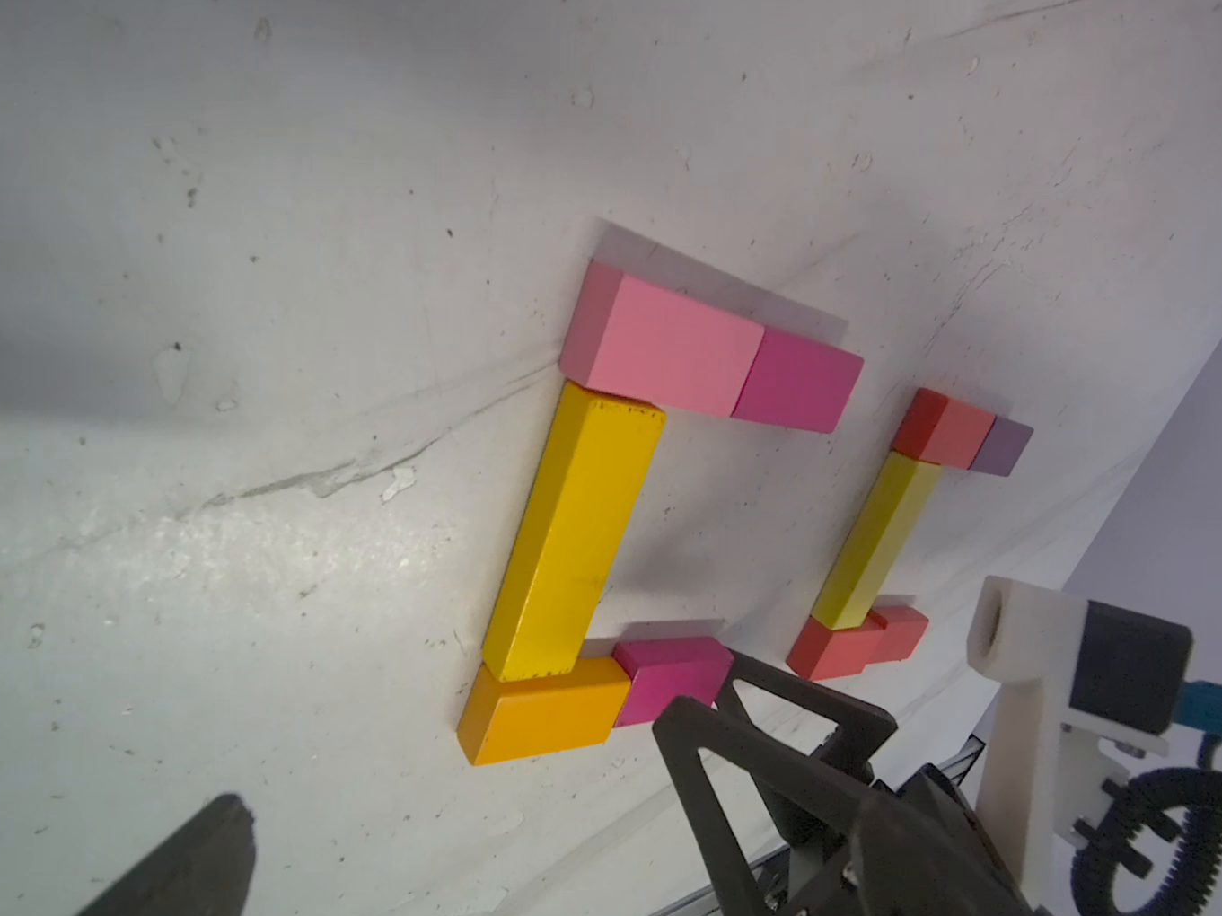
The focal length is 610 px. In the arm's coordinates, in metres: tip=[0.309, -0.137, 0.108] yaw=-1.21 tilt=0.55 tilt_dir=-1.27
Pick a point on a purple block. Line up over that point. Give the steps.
Purple block: at (1004, 446)
Where the gripper would land: (383, 539)
Gap right in the image ≈ 0.332 m
Gap up in the image ≈ -0.050 m, ignoring height (the point only appears above the landing spot because of the viewpoint)
Image right, in the arm's axes = (cos(yaw), sin(yaw)) = (cos(-1.21), sin(-1.21)) = (0.353, -0.936)
Image up, in the arm's axes = (-sin(yaw), cos(yaw)) = (0.936, 0.353)
Move = gap right * image right + gap up * image up = 0.332 * (0.353, -0.936) + (-0.050) * (0.936, 0.353) = (0.070, -0.328) m
Target = tip + move = (0.309, -0.137) + (0.070, -0.328) = (0.379, -0.465) m
Length of the move = sqrt(0.070^2 + (-0.328)^2) = 0.335 m
Already lined up (within 0.02 m)? 0.335 >= 0.02, so no
